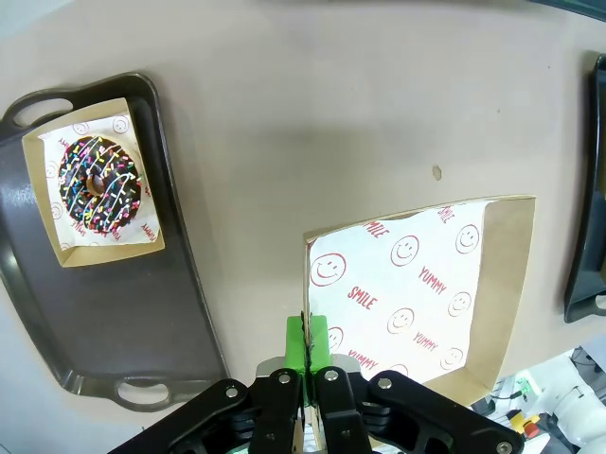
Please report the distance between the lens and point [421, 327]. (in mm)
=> 195
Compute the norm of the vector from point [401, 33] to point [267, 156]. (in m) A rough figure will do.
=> 0.17
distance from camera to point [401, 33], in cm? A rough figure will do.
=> 27
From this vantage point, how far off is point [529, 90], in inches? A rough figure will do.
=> 12
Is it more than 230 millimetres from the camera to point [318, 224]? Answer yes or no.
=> Yes.
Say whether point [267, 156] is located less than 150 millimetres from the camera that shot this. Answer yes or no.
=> No.
